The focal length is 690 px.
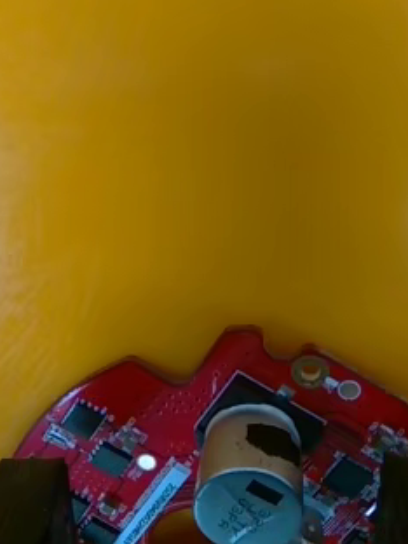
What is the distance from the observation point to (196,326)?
4.50 inches

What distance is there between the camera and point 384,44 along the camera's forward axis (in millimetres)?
89

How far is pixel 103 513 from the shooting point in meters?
0.131

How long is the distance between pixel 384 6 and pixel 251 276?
4.5 cm

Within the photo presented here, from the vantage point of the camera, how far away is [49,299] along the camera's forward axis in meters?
0.111

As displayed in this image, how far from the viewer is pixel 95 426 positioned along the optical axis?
12.2 cm

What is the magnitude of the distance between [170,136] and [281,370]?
42 millimetres

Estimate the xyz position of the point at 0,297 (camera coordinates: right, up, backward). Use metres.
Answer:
(-0.032, -0.004, -0.111)

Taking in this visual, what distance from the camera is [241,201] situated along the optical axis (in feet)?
0.335

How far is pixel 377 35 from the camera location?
0.089 meters

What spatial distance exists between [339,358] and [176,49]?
0.187ft

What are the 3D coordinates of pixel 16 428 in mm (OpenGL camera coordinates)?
(-32, -26, -126)

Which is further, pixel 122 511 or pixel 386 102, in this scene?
pixel 122 511

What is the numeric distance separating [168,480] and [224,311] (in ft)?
0.110

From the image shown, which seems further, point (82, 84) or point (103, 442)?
point (103, 442)

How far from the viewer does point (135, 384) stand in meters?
0.118

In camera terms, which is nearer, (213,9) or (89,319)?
(213,9)
